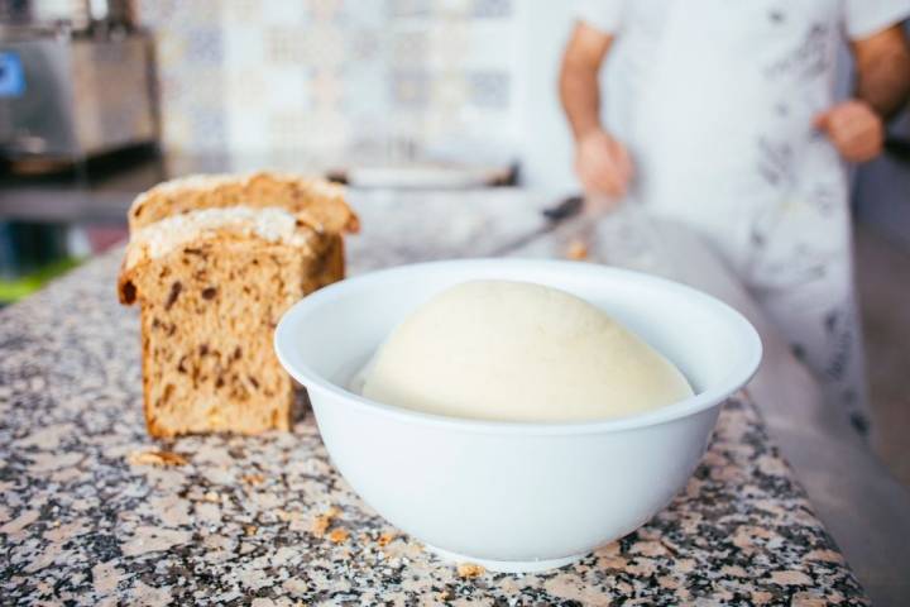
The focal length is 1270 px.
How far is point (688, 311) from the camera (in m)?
0.772
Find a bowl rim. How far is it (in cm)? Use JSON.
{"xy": [497, 425], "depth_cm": 60.8}
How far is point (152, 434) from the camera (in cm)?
84.2
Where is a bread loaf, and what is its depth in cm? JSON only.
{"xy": [225, 295], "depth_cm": 83.7}
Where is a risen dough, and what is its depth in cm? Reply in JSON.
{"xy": [520, 359], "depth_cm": 68.0}
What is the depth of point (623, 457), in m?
0.623
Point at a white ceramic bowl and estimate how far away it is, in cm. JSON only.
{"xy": [515, 460], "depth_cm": 61.7}
